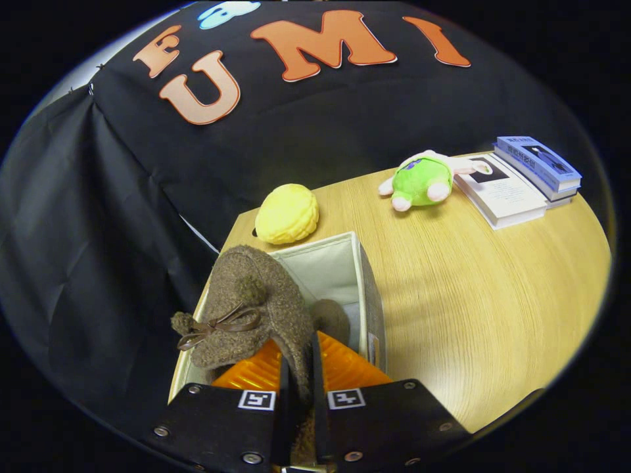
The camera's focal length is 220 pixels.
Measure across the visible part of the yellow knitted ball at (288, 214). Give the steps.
True span ≈ 14.5 cm
Edges: (257, 214), (319, 214)
Apparent span = 319 - 257 = 62 px
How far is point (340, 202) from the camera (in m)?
0.55
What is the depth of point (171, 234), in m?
0.75
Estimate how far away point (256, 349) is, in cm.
10.7
